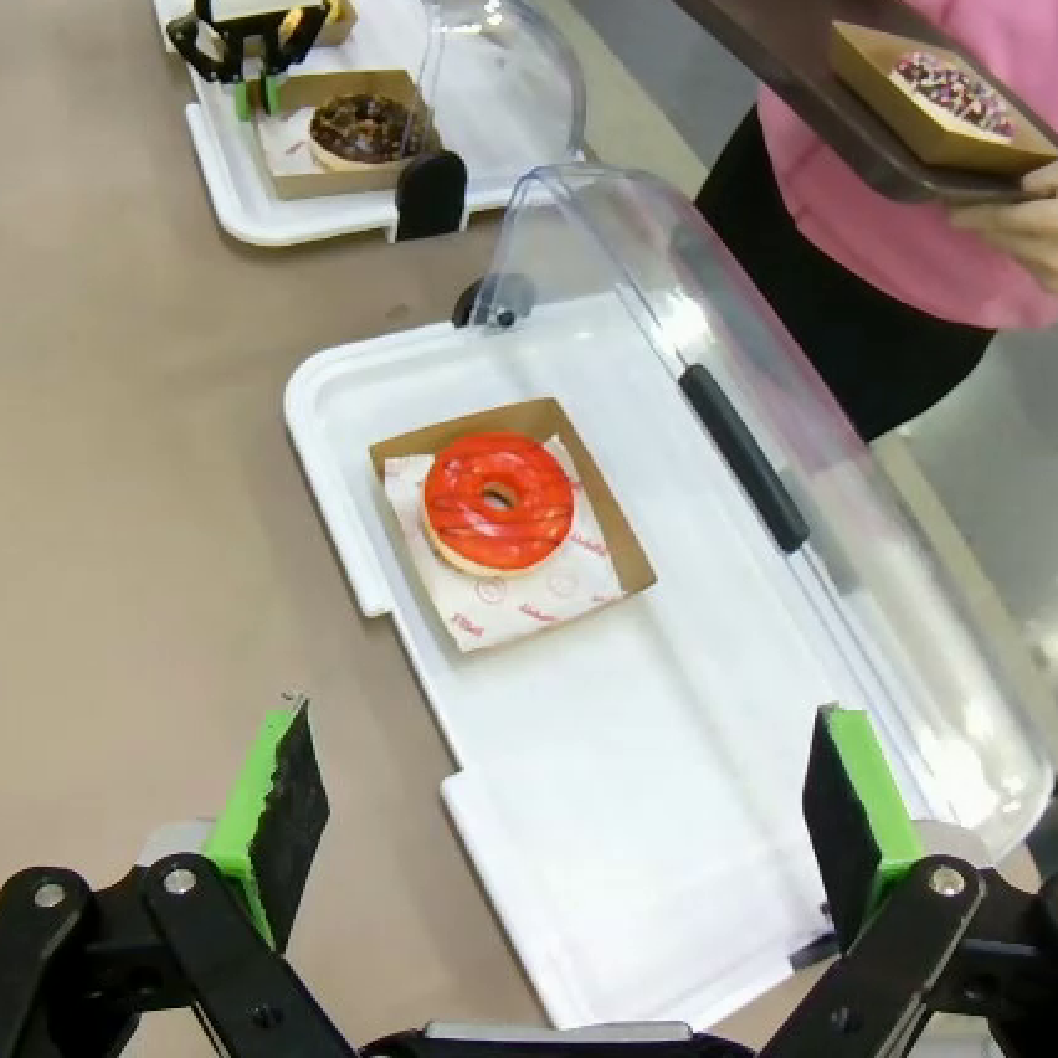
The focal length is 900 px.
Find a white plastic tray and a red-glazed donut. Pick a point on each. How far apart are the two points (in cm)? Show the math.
White plastic tray: at (629, 746), depth ≈ 49.4 cm
Red-glazed donut: at (497, 492), depth ≈ 53.1 cm
Gap in the image plane ≈ 16.2 cm
Depth gap = 53.1 - 49.4 = 3.7 cm
Distance = √(gap in the image plane² + depth gap²) = √(16.2² + 3.7²) = 16.6 cm
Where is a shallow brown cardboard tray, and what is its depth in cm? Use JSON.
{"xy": [540, 418], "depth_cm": 57.3}
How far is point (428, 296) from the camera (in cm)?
64.1
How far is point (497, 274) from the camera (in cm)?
54.9
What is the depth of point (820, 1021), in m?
0.08
